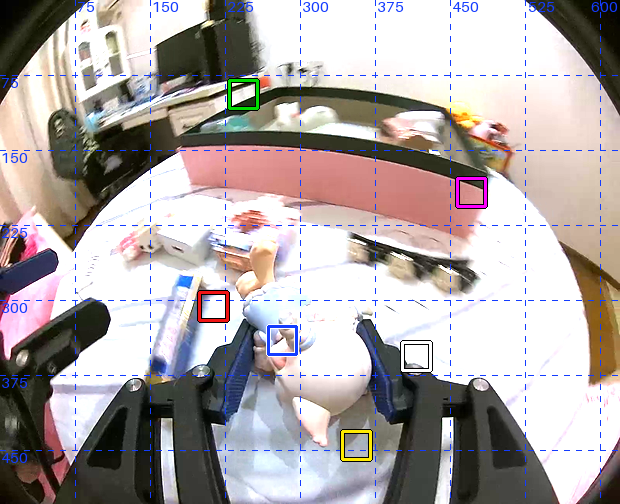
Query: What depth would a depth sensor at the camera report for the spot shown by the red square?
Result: Looks like 5.1in.
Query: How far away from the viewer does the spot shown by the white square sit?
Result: Depth: 4.1in.
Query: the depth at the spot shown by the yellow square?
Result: I'd estimate 3.2in.
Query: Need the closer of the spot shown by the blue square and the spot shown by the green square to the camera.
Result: The nearer one is the spot shown by the blue square.
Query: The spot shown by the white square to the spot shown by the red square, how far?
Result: It's about 4.5in.
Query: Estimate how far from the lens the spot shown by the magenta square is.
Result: That's 5.1in.
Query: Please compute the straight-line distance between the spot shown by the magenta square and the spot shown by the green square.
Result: About 49.9in apart.
